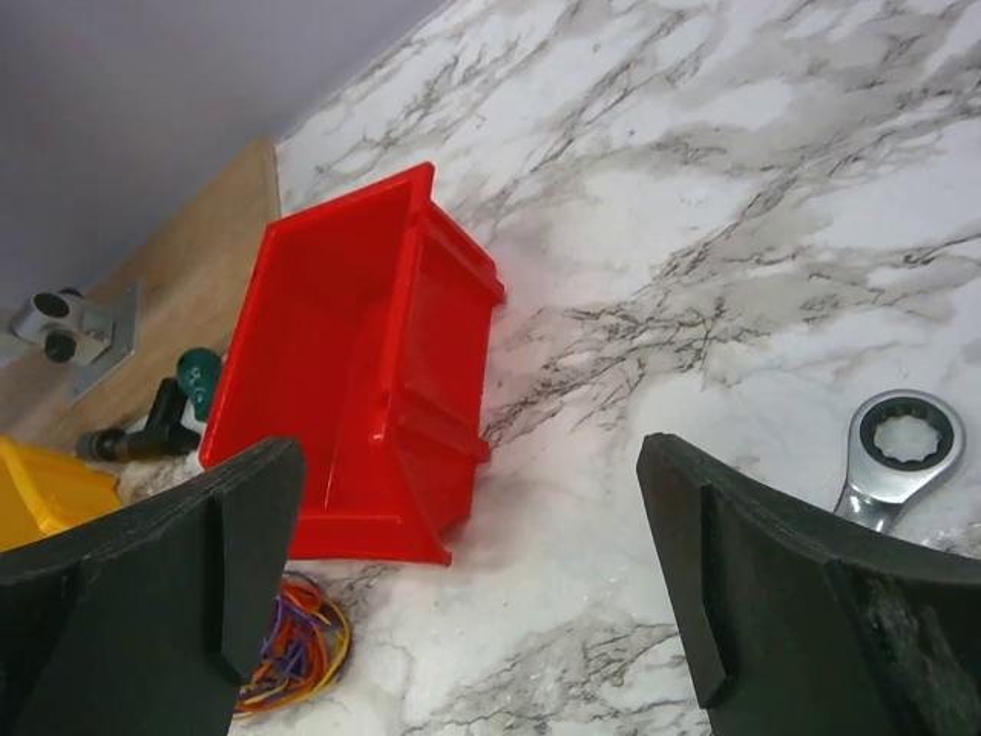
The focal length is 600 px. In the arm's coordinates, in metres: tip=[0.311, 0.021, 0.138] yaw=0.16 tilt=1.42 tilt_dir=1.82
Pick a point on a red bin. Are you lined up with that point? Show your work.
Red bin: at (359, 351)
Going straight down, the gripper lands at: (642, 551)
Error right in the picture ≈ -0.161 m
Error up in the picture ≈ 0.145 m
Picture right, in the arm's axes = (cos(yaw), sin(yaw)) = (cos(0.16), sin(0.16)) = (0.987, 0.159)
Picture up, in the arm's axes = (-sin(yaw), cos(yaw)) = (-0.159, 0.987)
Move = error right × picture right + error up × picture up = -0.161 × (0.987, 0.159) + 0.145 × (-0.159, 0.987) = (-0.182, 0.118) m
New position = tip + move = (0.311, 0.021) + (-0.182, 0.118) = (0.129, 0.139) m
Distance to move = √((-0.182)² + 0.118²) = 0.217 m
Lined up (within 0.02 m)? 0.217 ≥ 0.02, so no
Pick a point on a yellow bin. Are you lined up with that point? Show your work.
Yellow bin: at (52, 491)
Going straight down, the gripper lands at: (642, 551)
Error right in the picture ≈ -0.364 m
Error up in the picture ≈ 0.075 m
Picture right, in the arm's axes = (cos(yaw), sin(yaw)) = (cos(0.16), sin(0.16)) = (0.987, 0.159)
Picture up, in the arm's axes = (-sin(yaw), cos(yaw)) = (-0.159, 0.987)
Move = error right × picture right + error up × picture up = -0.364 × (0.987, 0.159) + 0.075 × (-0.159, 0.987) = (-0.371, 0.016) m
New position = tip + move = (0.311, 0.021) + (-0.371, 0.016) = (-0.060, 0.037) m
Distance to move = √((-0.371)² + 0.016²) = 0.371 m
Lined up (within 0.02 m)? 0.371 ≥ 0.02, so no
